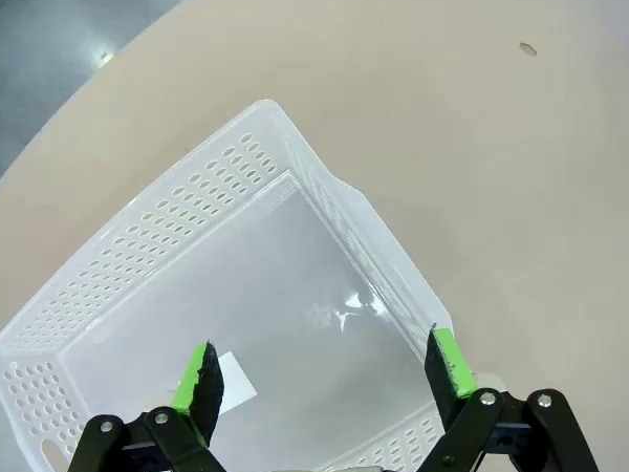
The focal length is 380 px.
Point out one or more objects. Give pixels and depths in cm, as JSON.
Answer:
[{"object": "small white slip", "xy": [233, 384], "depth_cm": 24.5}]

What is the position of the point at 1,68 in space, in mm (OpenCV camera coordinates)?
(-1860, -1009, 1543)

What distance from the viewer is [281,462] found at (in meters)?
0.234

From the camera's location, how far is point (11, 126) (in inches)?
57.14

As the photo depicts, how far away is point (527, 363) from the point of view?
0.219 metres

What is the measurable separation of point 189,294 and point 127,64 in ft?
0.704

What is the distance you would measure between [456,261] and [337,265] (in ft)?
0.256

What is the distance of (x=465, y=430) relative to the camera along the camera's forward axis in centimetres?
8.0

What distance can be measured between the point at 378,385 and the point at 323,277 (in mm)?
80

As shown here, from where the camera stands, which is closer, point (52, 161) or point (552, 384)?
point (552, 384)

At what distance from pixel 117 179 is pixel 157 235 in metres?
0.089

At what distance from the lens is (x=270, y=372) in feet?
0.796

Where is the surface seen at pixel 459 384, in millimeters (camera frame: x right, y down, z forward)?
(43, 44, 101)

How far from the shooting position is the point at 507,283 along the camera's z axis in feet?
0.748

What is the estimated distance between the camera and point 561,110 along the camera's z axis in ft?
0.769

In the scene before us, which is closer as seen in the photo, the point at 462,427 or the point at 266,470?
the point at 462,427

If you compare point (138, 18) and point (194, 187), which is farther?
point (138, 18)

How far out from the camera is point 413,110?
25.0cm
